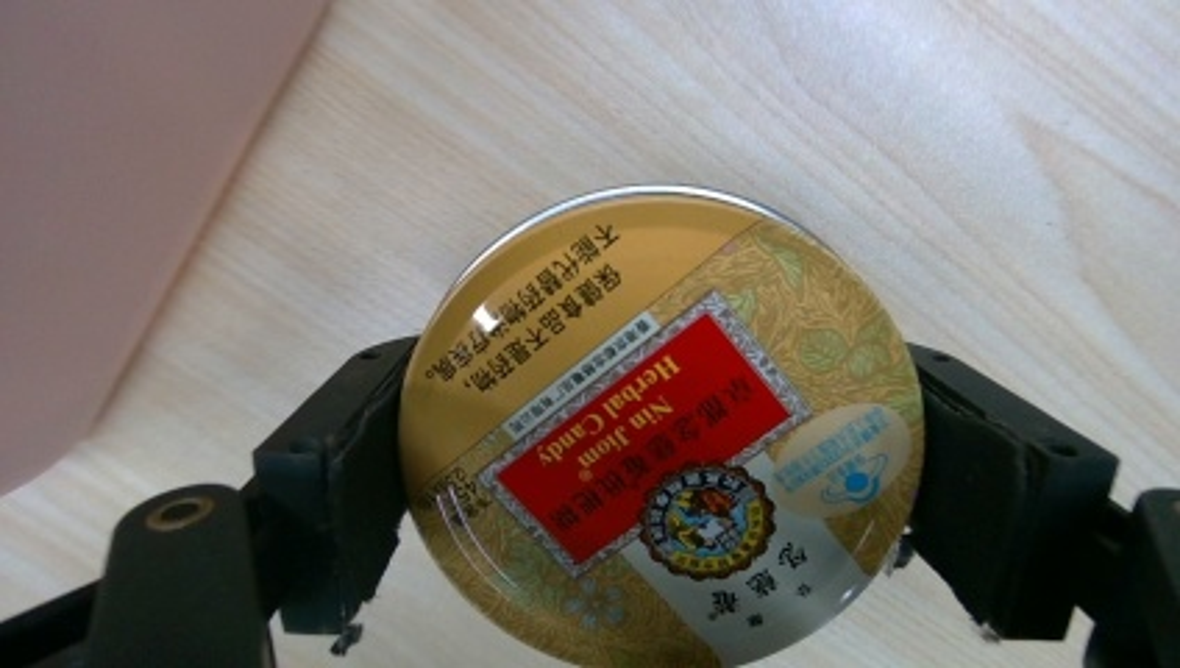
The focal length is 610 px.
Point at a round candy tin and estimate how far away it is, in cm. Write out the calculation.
Position in the image: (660, 396)
Edges: (402, 425), (922, 425)
Size in pixels = 922 - 402 = 520 px
True size ≈ 6.0 cm
Depth = focal length · true size / size in pixels = 610 · 6.0 / 520 = 7.0 cm
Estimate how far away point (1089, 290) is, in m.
0.13
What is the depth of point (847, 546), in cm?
7.1
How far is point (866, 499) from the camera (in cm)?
7.0
